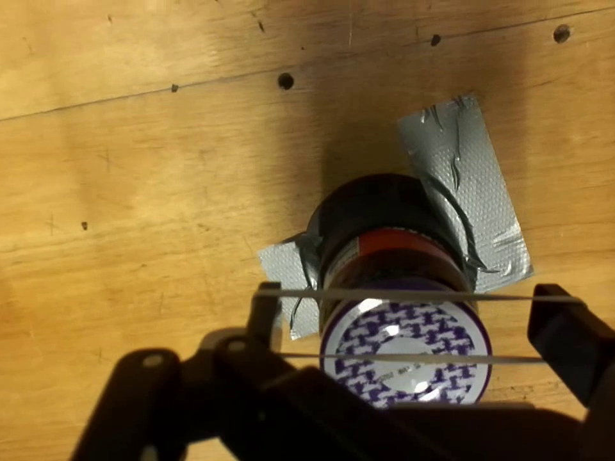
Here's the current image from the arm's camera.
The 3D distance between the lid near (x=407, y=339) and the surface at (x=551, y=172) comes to 17cm.
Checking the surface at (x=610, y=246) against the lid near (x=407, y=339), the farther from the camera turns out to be the surface at (x=610, y=246).
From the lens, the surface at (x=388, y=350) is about 18cm away.
